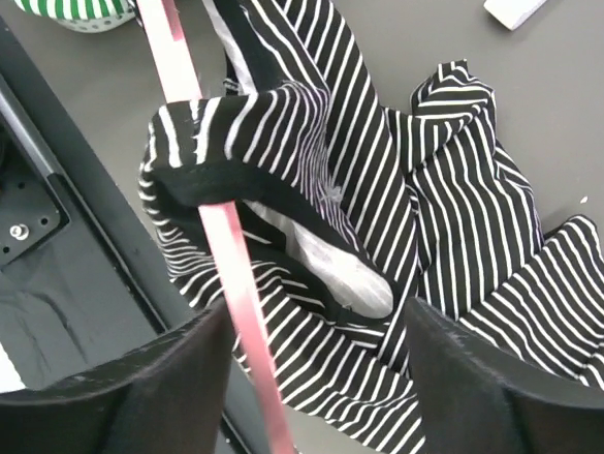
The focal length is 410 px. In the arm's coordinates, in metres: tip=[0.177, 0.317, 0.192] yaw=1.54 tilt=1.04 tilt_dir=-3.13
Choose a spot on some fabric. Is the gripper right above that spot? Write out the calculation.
Fabric: pixel (414, 202)
Spot straight below the gripper: (336, 312)
Gap right in the image ~ 0.060 m
Gap up in the image ~ 0.085 m
Image right, in the arm's axes = (cos(yaw), sin(yaw)) = (cos(1.54), sin(1.54)) = (0.031, 1.000)
Image up, in the arm's axes = (-sin(yaw), cos(yaw)) = (-1.000, 0.031)
Move = gap right * image right + gap up * image up = 0.060 * (0.031, 1.000) + 0.085 * (-1.000, 0.031) = (-0.083, 0.063) m
Goal = tip + move = (0.177, 0.317) + (-0.083, 0.063) = (0.094, 0.380) m
Distance to move = sqrt((-0.083)**2 + 0.063**2) = 0.104 m
Lined up (within 0.02 m)? 0.104 >= 0.02, so no
